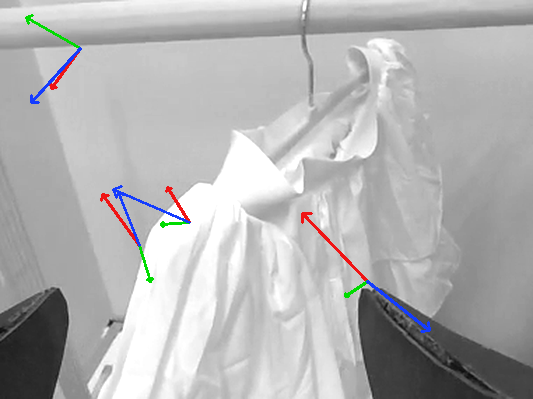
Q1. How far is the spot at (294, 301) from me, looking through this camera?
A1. 343 mm.

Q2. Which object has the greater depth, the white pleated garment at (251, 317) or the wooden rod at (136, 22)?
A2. The wooden rod.

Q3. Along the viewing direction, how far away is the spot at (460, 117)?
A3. 645 mm.

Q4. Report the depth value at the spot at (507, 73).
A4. 607 mm.

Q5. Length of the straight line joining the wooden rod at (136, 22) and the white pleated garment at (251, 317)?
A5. 220 mm.

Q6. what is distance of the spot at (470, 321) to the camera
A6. 800 mm.

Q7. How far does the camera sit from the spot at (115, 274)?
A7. 951 mm.

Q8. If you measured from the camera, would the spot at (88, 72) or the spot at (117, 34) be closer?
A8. The spot at (117, 34).

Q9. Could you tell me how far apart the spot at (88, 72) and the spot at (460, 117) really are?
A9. 478 mm.

